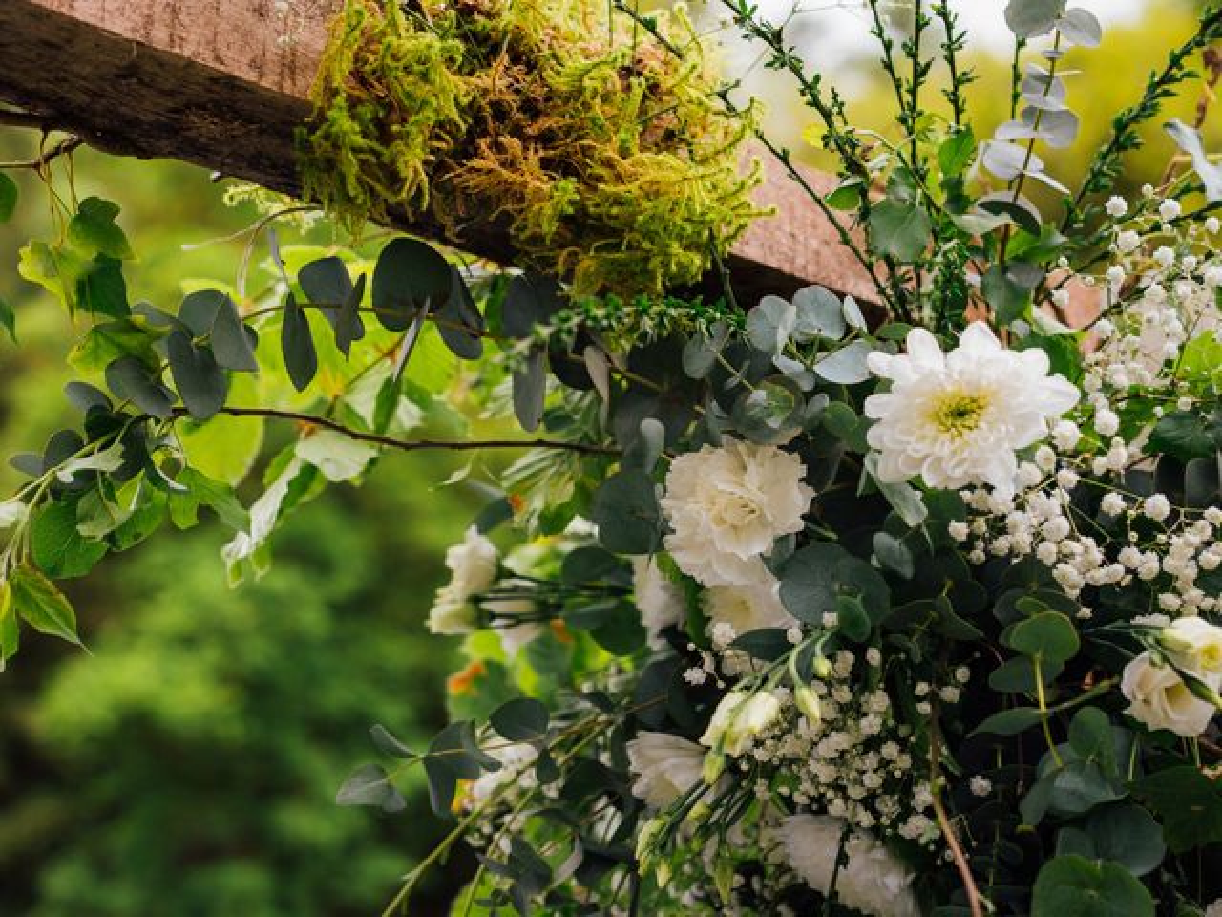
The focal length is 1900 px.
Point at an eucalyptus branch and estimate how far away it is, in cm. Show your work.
Location: (403, 442)
Edge pixels: (174, 411), (617, 453)
Span in the image = sqrt((617 - 174)**2 + (453 - 411)**2) = 445 px
Actual span ~ 17.1 cm
Distance = focal length * actual span / span in the image = 1900 * 17.1 / 445 = 73.0 cm
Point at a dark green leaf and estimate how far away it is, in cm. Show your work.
Location: (298, 346)
Edge pixels: (291, 293), (304, 390)
Span in the image = sqrt((304 - 291)**2 + (390 - 293)**2) = 98 px
Actual span ~ 3.5 cm
Distance = focal length * actual span / span in the image = 1900 * 3.5 / 98 = 67.9 cm
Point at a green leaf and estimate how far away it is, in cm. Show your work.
Location: (831, 583)
Edge pixels: (781, 577), (890, 593)
Span in the image = sqrt((890 - 781)**2 + (593 - 577)**2) = 110 px
Actual span ~ 3.8 cm
Distance = focal length * actual span / span in the image = 1900 * 3.8 / 110 = 65.6 cm
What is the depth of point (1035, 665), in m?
0.633
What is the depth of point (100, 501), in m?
0.661
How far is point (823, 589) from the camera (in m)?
0.659
